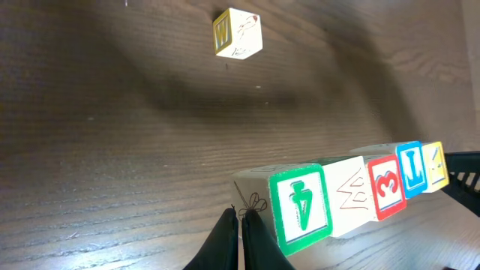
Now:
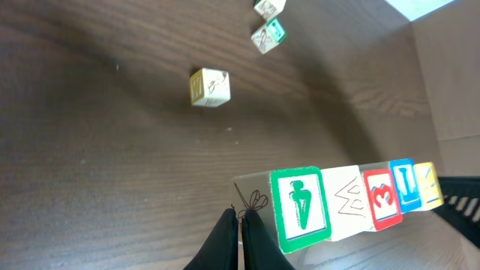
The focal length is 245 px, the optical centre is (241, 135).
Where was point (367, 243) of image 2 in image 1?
[398, 217]
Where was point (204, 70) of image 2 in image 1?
[231, 11]
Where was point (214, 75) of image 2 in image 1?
[244, 17]
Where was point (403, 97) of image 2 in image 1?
[443, 60]
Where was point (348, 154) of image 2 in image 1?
[383, 122]
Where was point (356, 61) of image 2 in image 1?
[397, 15]
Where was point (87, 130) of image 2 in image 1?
[93, 81]
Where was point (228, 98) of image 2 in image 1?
[260, 47]
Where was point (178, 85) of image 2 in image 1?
[199, 29]
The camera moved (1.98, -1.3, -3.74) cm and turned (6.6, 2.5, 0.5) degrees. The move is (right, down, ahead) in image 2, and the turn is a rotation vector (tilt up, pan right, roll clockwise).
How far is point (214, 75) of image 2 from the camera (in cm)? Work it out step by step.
Same point in image 1: (244, 17)
Lens distortion: small
With the camera's turn undone = (244, 17) rotated by (-6.6, -2.5, -0.5) degrees = (233, 50)
Disparity in y = 50 - 75 = -25 px
Pixels from centre = 50 - 135 = -85 px
Depth = (focal length · move down - pixels from centre · move ahead) / disparity = (245 · (-1.3) - (-85) · (-3.74)) / (-25) = (-318.5 - 317.9) / (-25) = -636.4 / (-25) = 25.5 cm
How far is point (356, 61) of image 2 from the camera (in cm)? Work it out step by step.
Same point in image 1: (397, 15)
Lens distortion: small
With the camera's turn undone = (397, 15) rotated by (-6.6, -2.5, -0.5) degrees = (375, 50)
Disparity in x = 375 - 356 = 19 px
Pixels from centre = 375 - 241 = 134 px
Depth = (focal length · move right - pixels from centre · move ahead) / disparity = (245 · 1.98 - 134 · (-3.74)) / 19 = (485.1 - (-501.16)) / 19 = 986.26 / 19 = 51.9 cm
